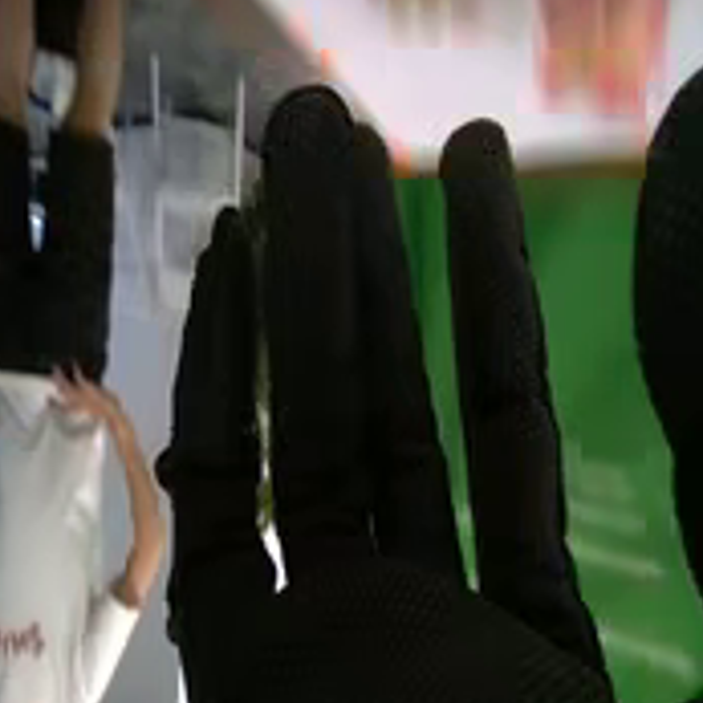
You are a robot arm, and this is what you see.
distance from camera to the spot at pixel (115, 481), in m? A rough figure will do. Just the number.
2.88
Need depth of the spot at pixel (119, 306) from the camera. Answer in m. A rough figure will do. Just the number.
2.80
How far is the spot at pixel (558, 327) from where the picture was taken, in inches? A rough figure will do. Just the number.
43
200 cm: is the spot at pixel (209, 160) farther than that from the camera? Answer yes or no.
Yes
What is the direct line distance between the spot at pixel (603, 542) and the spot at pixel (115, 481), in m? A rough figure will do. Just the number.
2.74
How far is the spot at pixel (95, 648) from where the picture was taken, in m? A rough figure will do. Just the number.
1.18
